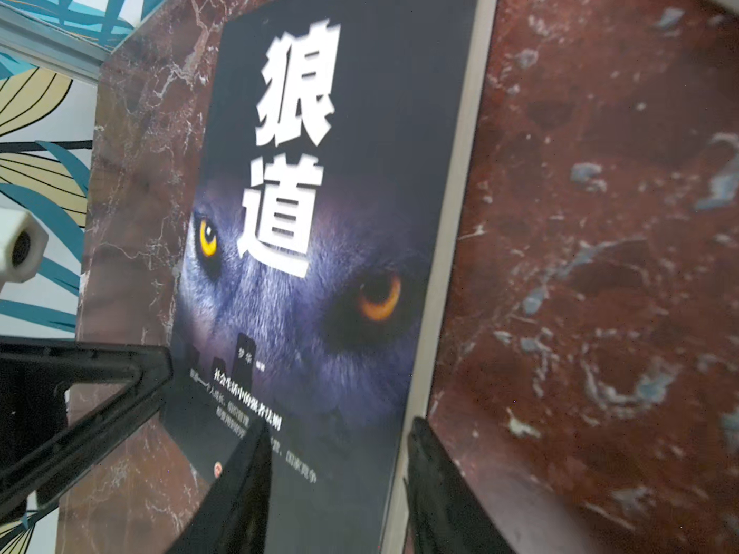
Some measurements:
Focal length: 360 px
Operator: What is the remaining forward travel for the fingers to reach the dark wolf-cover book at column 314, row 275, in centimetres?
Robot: 4.8
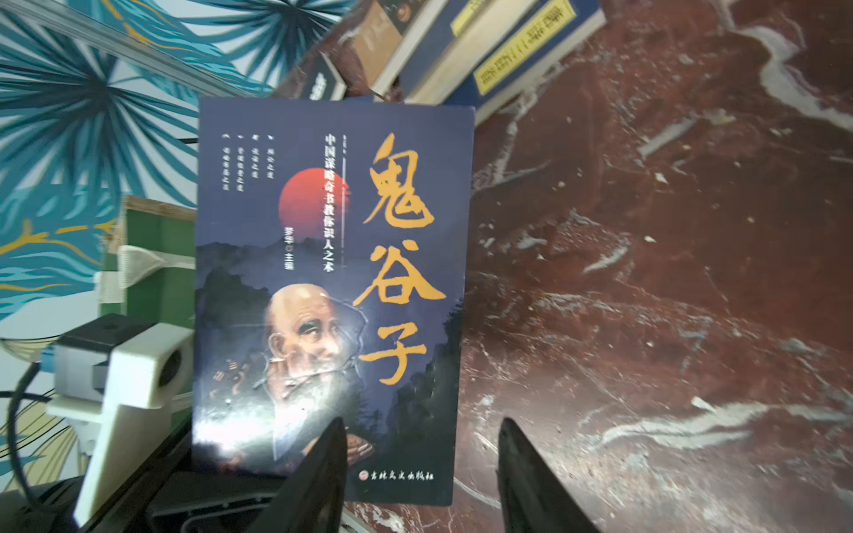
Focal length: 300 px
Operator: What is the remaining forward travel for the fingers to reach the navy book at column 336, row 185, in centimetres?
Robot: 9.6
